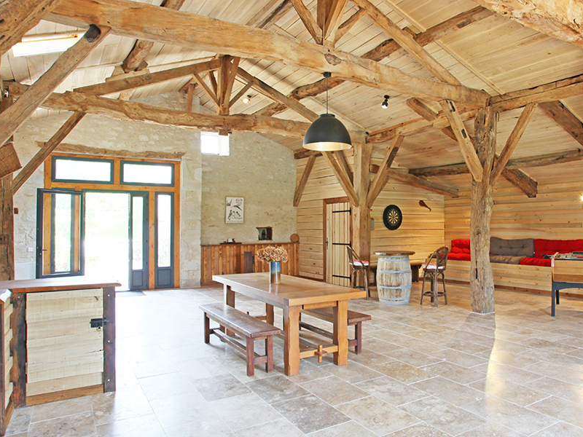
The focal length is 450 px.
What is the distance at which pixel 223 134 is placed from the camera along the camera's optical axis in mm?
7745

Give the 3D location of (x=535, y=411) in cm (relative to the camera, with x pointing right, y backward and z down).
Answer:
(168, -295, 133)

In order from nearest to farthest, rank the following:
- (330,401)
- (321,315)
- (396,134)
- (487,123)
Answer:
1. (330,401)
2. (321,315)
3. (487,123)
4. (396,134)

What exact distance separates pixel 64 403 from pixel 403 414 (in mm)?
2449

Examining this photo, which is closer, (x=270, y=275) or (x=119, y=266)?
(x=270, y=275)

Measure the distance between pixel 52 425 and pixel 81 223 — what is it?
6652 millimetres

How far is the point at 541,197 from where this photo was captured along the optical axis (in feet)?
29.8

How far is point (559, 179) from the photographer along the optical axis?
8649 millimetres

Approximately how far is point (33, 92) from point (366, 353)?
3.82 meters

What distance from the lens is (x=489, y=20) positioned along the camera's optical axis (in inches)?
197

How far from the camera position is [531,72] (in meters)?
5.65

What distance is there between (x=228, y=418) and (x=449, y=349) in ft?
8.21

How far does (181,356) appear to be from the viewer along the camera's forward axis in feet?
15.0

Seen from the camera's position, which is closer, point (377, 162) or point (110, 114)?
point (110, 114)

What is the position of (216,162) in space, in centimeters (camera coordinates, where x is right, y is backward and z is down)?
(-173, -1069, -131)

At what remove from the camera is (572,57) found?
5.14 m

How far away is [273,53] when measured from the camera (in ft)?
14.2

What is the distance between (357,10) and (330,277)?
6.26 meters

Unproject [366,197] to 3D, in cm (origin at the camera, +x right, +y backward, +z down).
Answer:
(151, -887, -43)

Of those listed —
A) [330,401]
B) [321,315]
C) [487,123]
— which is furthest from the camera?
[487,123]

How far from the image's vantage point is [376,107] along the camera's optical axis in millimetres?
7995

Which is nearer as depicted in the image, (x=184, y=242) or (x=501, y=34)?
(x=501, y=34)

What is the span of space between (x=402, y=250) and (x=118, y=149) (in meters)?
6.36
